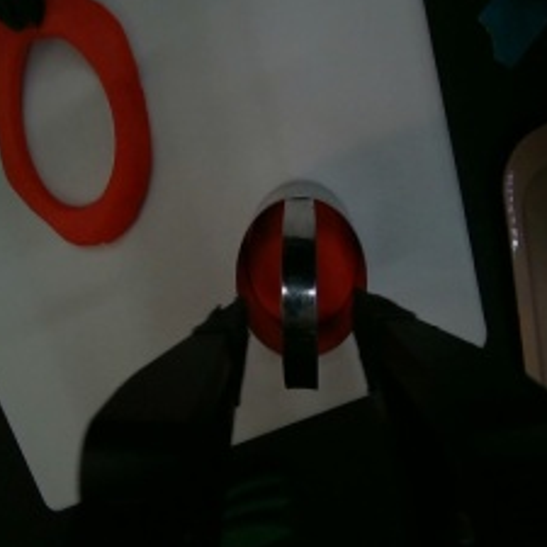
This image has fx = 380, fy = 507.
Q1. From the camera, how far is point column 348, row 61? Use mm. Digits only.
A1. 163

Q2. From the camera, how far is point column 166, row 339? Use mm. Digits only.
A2. 196

Q3. From the camera, how far is point column 1, row 346? Use mm. Digits only.
A3. 207

Q4. From the camera, how far is point column 173, row 385? Use mm. Digits only.
A4. 86

Q5. From the camera, how far is point column 402, row 23? Use mm. Digits only.
A5. 158

